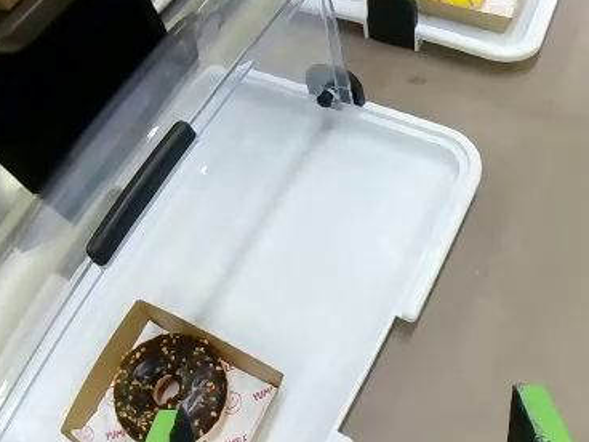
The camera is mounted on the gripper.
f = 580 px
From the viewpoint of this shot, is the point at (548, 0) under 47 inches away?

yep

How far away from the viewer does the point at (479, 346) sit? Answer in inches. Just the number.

16.9

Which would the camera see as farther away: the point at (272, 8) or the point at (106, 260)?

point at (272, 8)

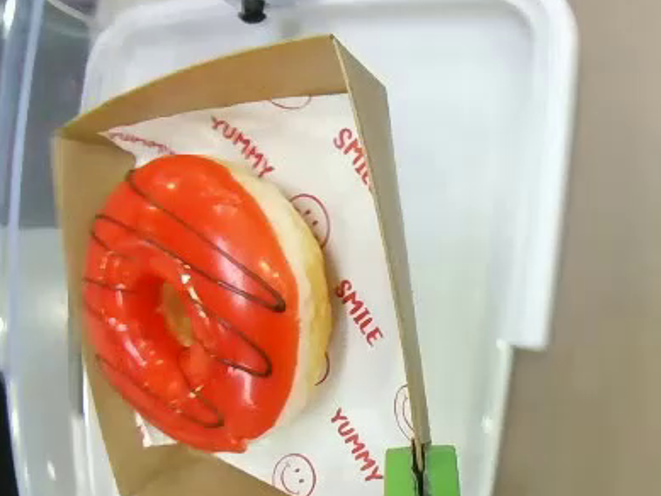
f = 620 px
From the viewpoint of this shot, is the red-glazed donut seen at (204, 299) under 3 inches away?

nope

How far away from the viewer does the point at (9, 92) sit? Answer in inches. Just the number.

7.0

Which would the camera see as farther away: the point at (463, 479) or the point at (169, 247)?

point at (463, 479)

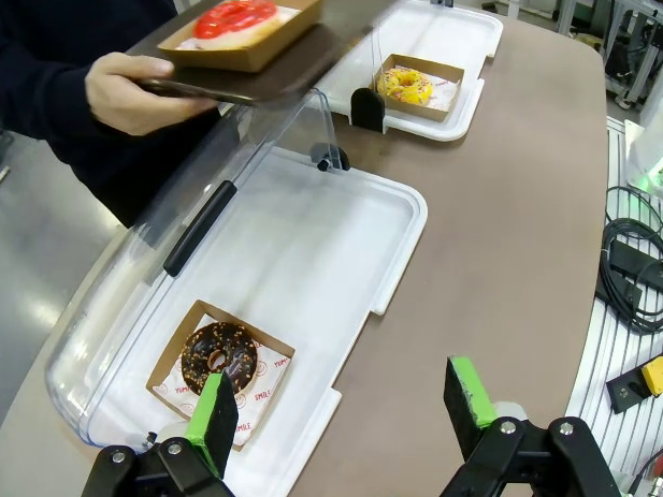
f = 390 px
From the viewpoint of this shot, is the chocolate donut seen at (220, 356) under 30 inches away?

yep

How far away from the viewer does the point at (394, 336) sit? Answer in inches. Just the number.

17.4

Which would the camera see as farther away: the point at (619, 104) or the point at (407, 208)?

point at (619, 104)

